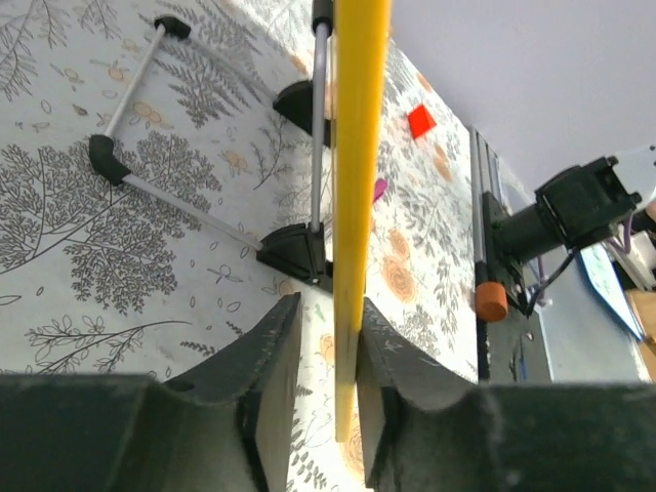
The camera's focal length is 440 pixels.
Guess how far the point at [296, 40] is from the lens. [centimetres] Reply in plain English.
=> The scene depth at the point at [296, 40] is 44.6 cm.
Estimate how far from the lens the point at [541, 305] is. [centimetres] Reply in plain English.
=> The point at [541, 305] lies at roughly 58.2 cm from the camera.
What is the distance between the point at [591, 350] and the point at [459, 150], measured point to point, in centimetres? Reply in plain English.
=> The point at [591, 350] and the point at [459, 150] are 36.3 cm apart.
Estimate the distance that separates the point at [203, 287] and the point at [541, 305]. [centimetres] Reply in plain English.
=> Taking depth into account, the point at [203, 287] and the point at [541, 305] are 50.4 cm apart.
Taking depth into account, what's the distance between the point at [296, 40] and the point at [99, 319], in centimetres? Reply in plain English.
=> The distance of the point at [296, 40] from the point at [99, 319] is about 36.3 cm.
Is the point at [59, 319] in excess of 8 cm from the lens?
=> Yes
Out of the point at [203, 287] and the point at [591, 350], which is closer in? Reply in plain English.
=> In this photo, of the point at [203, 287] and the point at [591, 350], the one closer to the camera is the point at [203, 287].
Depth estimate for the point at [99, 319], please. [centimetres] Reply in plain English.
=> Looking through the camera, the point at [99, 319] is about 17.9 cm away.
